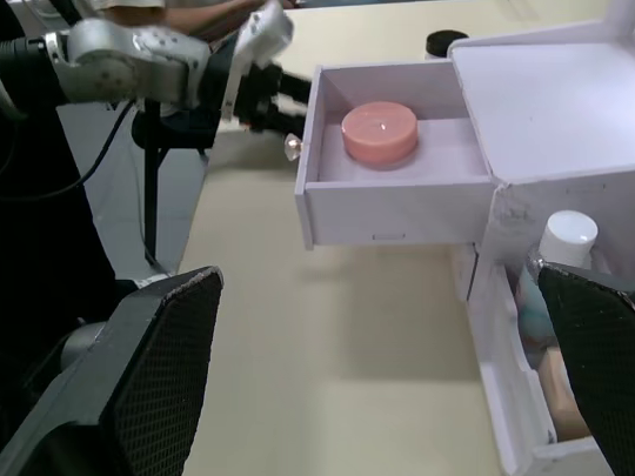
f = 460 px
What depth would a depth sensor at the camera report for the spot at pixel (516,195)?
The spot at pixel (516,195) sits 23.0 cm from the camera.
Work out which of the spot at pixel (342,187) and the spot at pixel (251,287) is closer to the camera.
Of the spot at pixel (342,187) and the spot at pixel (251,287), the lower depth value goes to the spot at pixel (342,187).
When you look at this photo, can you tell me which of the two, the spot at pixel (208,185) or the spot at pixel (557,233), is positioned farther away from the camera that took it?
Looking at the spot at pixel (208,185) and the spot at pixel (557,233), the one further back is the spot at pixel (208,185).
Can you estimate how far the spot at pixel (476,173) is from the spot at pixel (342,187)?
The straight-line distance between the spot at pixel (342,187) and the spot at pixel (476,173) is 10.8 cm.
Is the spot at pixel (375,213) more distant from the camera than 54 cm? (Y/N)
N
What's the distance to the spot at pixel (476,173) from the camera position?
The spot at pixel (476,173) lies at roughly 30.2 cm from the camera.
